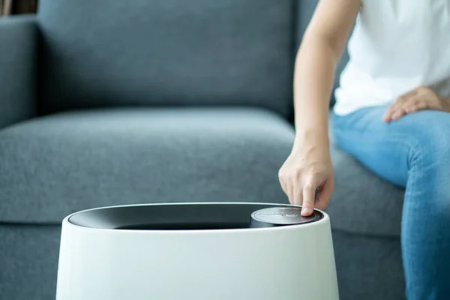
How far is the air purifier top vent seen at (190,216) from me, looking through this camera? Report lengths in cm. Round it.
The air purifier top vent seen at (190,216) sits about 144 centimetres away.

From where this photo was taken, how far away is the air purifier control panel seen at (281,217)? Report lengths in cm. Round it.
Estimated at 134 centimetres.

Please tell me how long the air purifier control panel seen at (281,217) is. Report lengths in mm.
I make the air purifier control panel seen at (281,217) about 107 millimetres.

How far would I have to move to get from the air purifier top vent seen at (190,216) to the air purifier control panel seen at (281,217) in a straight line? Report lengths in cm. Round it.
It's about 17 centimetres.

